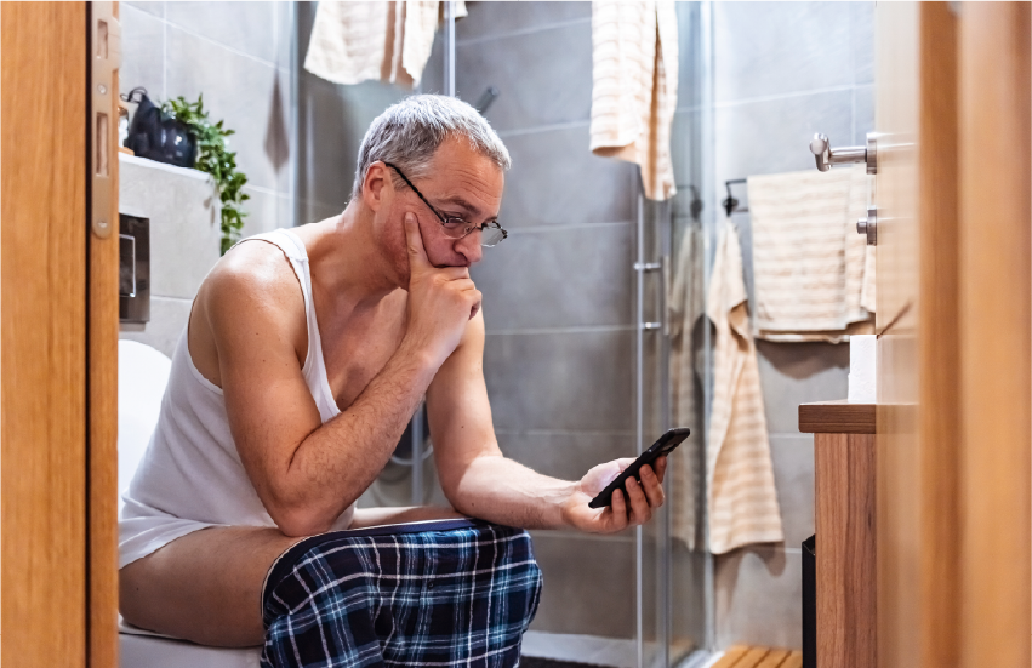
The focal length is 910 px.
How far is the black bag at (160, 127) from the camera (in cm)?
183.9
